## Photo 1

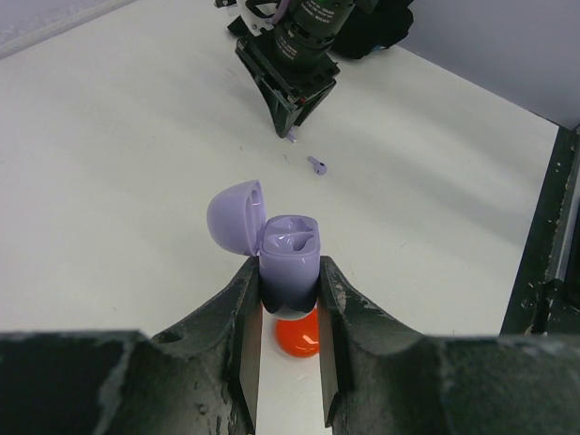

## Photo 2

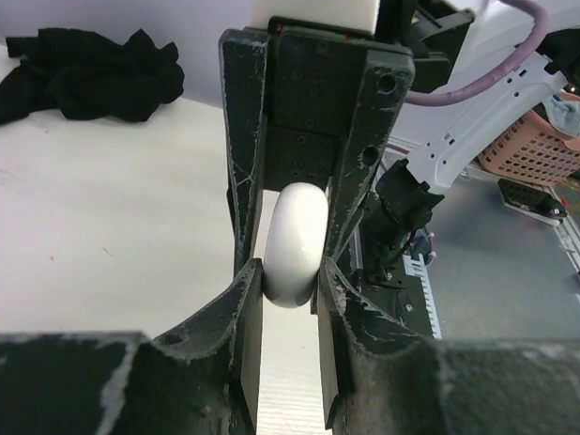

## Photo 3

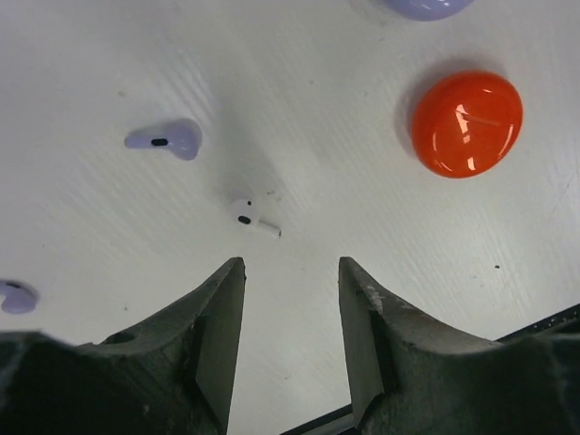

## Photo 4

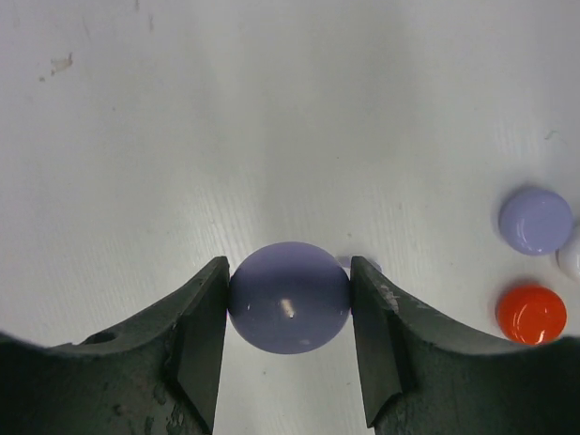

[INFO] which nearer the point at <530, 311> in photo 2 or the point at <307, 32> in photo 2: the point at <307, 32> in photo 2
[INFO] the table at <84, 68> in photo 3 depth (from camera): 15.3cm
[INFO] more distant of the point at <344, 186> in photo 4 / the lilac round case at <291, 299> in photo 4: the point at <344, 186> in photo 4
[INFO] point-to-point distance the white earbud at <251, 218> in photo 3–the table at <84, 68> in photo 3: 9.9cm
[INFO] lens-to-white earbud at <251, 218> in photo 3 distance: 19.2cm
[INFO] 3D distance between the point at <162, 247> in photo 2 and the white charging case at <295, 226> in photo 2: 40.1cm
